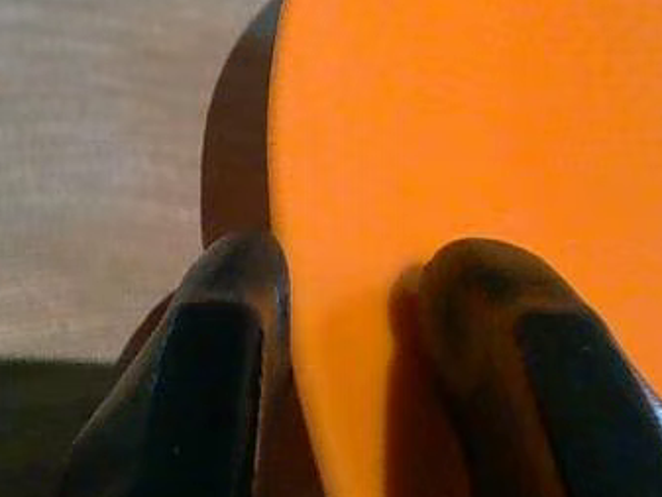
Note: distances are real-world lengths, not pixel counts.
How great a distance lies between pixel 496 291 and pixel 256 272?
2.6 cm

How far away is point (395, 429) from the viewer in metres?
0.09

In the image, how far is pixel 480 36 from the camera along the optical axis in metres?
0.13

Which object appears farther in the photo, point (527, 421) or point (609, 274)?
point (609, 274)

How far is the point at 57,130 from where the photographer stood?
0.15m

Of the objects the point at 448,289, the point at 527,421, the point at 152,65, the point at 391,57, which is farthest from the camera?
the point at 152,65

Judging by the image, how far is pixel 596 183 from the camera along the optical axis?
12.7 cm

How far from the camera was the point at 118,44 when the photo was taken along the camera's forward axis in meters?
0.18

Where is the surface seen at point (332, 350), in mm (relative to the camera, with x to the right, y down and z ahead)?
(0, 12, 94)

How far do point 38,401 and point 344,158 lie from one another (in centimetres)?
5.4

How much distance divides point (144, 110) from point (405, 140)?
6.8 cm

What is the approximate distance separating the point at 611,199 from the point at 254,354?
77 mm

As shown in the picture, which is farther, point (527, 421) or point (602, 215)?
point (602, 215)

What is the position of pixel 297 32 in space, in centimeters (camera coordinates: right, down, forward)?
(-0.5, -3.2, 11.4)

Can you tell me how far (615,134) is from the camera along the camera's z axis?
133mm

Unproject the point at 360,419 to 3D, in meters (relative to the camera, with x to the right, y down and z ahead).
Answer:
(0.003, 0.019, 0.091)

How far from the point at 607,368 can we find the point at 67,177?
0.10 metres

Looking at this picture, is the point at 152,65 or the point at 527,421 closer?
the point at 527,421

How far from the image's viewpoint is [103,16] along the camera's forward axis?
18.5 centimetres

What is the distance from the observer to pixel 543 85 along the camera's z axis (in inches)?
5.16

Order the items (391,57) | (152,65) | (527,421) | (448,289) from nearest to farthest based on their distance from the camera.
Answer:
(527,421) < (448,289) < (391,57) < (152,65)

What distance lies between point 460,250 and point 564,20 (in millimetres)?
64

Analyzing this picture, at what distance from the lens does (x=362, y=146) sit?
11.2cm
